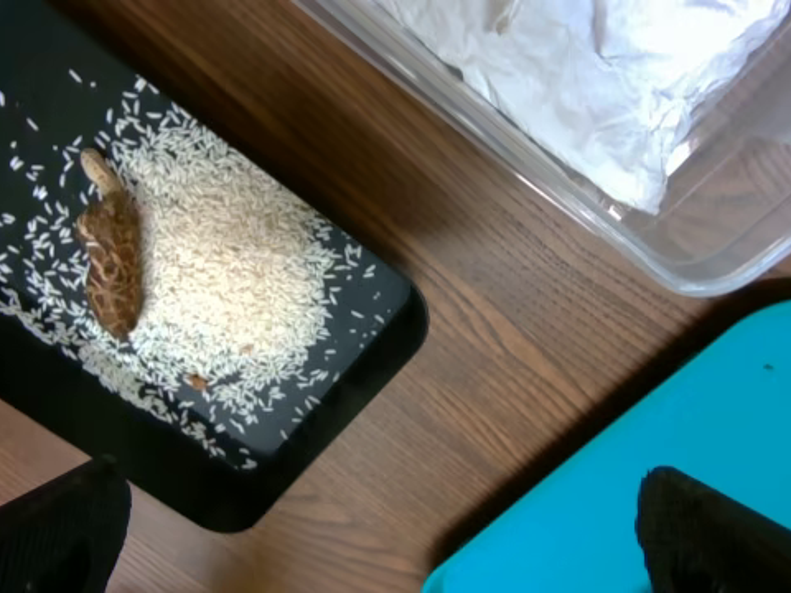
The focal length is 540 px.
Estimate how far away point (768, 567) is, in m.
0.065
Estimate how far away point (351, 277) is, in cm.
27.2
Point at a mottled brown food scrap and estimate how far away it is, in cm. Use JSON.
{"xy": [107, 223], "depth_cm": 25.1}
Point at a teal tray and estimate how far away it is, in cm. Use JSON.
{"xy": [776, 419], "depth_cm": 27.9}
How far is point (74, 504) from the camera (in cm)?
7.9
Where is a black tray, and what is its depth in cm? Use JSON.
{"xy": [15, 51], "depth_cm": 24.6}
